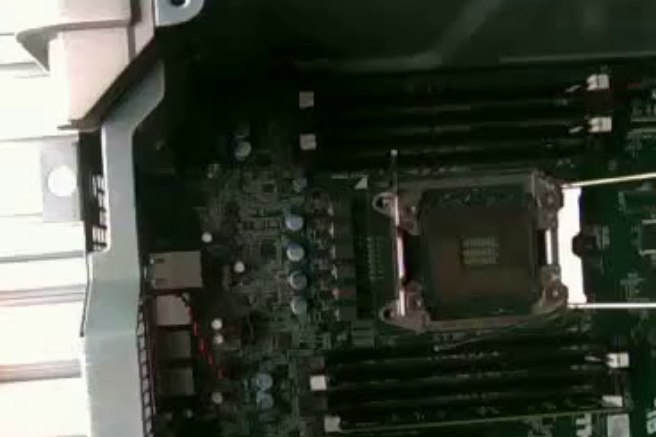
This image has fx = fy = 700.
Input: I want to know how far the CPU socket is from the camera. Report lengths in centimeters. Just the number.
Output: 35.2
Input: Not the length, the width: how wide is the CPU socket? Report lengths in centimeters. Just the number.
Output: 8.2
